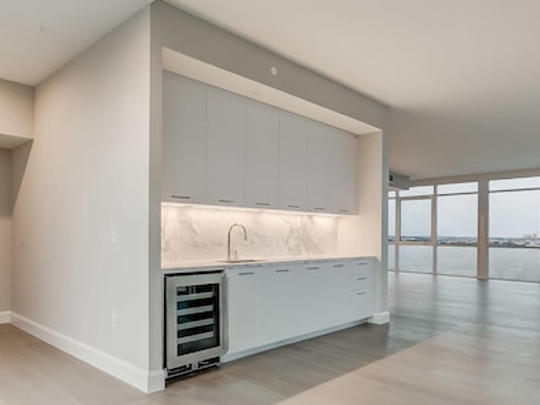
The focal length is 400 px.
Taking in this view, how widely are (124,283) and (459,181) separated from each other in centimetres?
1043

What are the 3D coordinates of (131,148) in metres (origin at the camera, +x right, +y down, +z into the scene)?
(-1.09, -0.43, 3.21)

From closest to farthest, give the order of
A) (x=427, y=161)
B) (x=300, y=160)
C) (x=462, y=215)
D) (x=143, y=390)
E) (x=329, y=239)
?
(x=143, y=390) < (x=300, y=160) < (x=329, y=239) < (x=427, y=161) < (x=462, y=215)

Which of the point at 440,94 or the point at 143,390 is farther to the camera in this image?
the point at 440,94

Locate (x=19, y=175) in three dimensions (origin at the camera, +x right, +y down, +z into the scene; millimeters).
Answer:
(-3110, -328, 5074)

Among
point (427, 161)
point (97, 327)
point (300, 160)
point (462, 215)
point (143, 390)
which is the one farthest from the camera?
point (462, 215)

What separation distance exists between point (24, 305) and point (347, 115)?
177 inches

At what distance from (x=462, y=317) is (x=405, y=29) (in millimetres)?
4155

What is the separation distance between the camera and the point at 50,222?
4.32m

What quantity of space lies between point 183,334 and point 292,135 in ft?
8.32

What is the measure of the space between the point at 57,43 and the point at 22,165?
197cm

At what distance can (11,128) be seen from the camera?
4.63 metres

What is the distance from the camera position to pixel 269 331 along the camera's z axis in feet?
12.8

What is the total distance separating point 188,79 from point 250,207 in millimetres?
1369

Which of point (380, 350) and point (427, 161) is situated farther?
point (427, 161)

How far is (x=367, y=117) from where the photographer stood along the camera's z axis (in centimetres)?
512

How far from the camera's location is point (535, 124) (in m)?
6.28

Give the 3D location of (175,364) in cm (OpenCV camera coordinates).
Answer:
(-73, 126, 311)

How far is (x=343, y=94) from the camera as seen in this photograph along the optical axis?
15.6 ft

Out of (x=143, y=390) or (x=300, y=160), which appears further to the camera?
(x=300, y=160)

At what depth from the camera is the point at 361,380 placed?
3193mm

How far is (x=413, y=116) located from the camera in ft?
19.5

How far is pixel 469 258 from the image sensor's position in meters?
11.0
